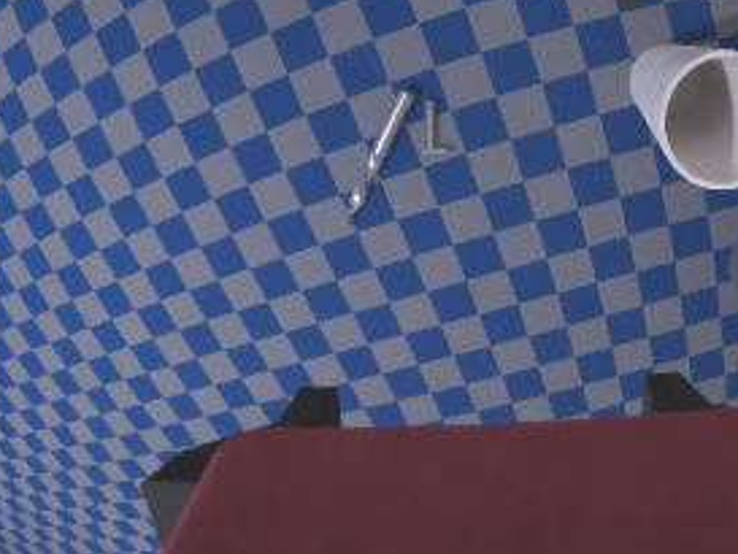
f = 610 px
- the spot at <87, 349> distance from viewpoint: 50.7 centimeters
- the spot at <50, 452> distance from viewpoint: 59.5 centimeters
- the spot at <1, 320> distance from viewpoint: 51.1 centimeters
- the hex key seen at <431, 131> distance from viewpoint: 36.5 centimeters
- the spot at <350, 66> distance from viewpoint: 35.9 centimeters
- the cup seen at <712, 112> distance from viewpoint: 30.4 centimeters
